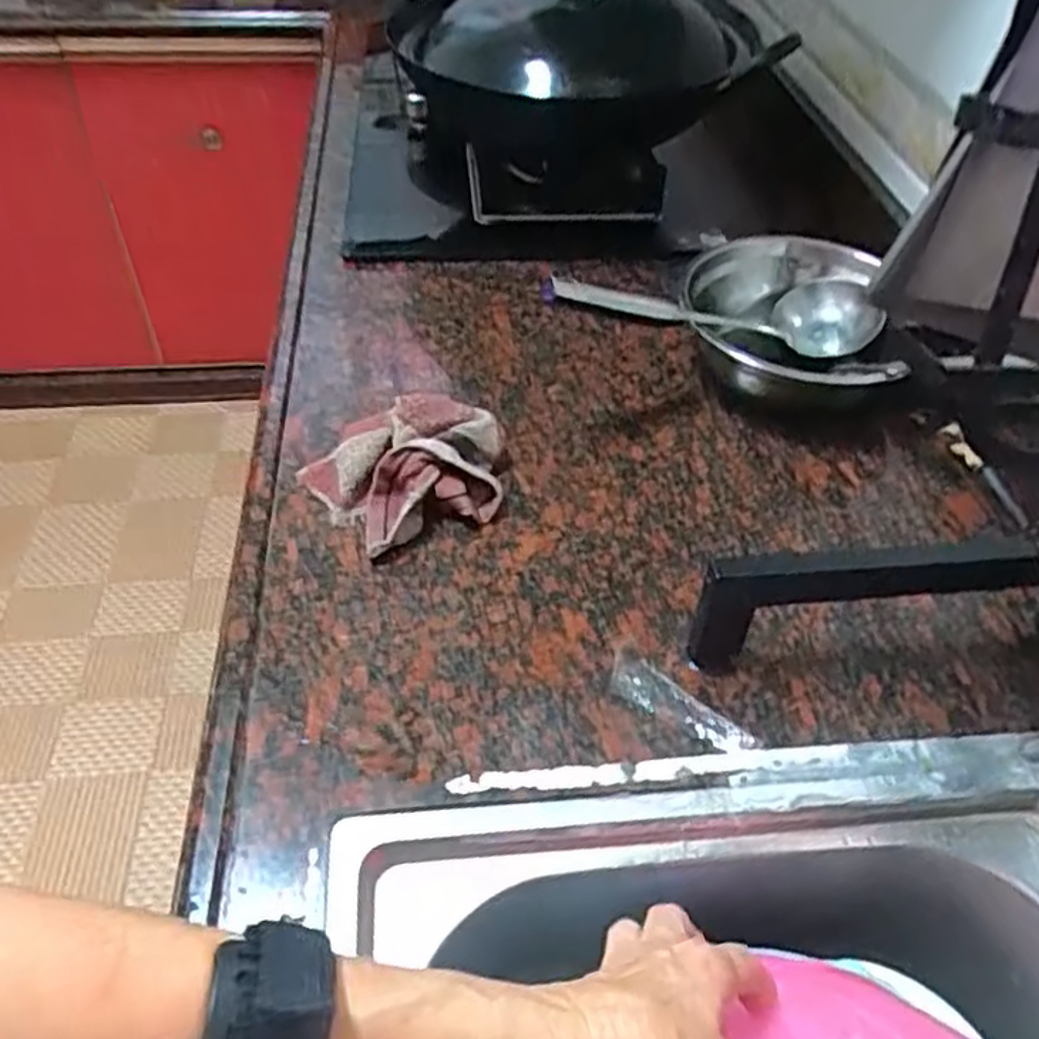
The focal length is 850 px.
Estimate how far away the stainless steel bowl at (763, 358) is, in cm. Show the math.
Opposite edges: (708, 366), (906, 366)
Actual size: about 17.2 cm
Apparent size = 906 - 708 = 198 px
Depth = focal length * actual size / apparent size = 850 * 17.2 / 198 = 73.8 cm
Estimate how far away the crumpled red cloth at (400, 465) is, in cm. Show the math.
Opposite edges: (296, 478), (500, 478)
Actual size: about 14.9 cm
Apparent size = 500 - 296 = 204 px
Depth = focal length * actual size / apparent size = 850 * 14.9 / 204 = 62.1 cm
